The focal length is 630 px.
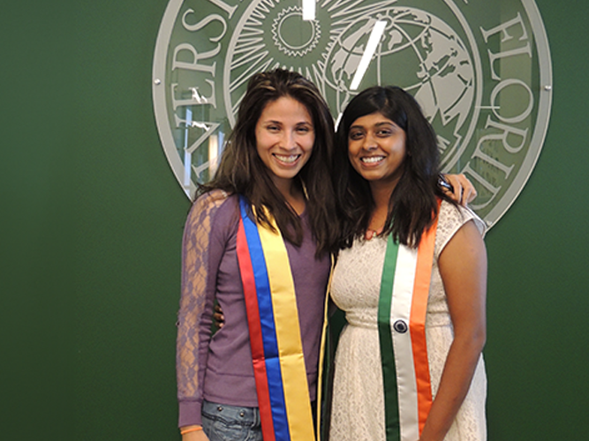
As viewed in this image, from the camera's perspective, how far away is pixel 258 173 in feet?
4.54

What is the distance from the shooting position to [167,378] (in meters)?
1.82

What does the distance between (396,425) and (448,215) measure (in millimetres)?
452

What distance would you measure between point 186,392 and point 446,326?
55 cm

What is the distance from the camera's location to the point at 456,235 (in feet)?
4.13

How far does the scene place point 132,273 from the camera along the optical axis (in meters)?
1.83

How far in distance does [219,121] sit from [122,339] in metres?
0.68

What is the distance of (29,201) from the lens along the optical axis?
6.03ft

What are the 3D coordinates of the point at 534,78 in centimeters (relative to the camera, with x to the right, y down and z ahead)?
(68, -41, 176)

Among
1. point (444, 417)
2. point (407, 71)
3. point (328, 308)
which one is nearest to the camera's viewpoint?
point (444, 417)

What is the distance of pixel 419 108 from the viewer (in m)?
1.35

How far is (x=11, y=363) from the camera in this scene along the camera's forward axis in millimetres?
1843

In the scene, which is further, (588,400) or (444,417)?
(588,400)

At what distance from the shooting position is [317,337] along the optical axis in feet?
4.58

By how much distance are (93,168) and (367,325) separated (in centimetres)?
95

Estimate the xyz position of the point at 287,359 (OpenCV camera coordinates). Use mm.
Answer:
(-15, 299, 1354)

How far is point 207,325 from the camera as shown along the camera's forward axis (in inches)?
52.6

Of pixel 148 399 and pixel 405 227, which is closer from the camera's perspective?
pixel 405 227

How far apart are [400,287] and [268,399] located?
1.19 feet

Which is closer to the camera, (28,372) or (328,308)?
(328,308)

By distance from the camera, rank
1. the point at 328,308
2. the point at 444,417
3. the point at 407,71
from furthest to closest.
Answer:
1. the point at 407,71
2. the point at 328,308
3. the point at 444,417

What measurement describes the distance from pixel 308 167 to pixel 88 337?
866mm

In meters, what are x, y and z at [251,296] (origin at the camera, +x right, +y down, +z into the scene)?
(-0.09, 0.16, 1.34)
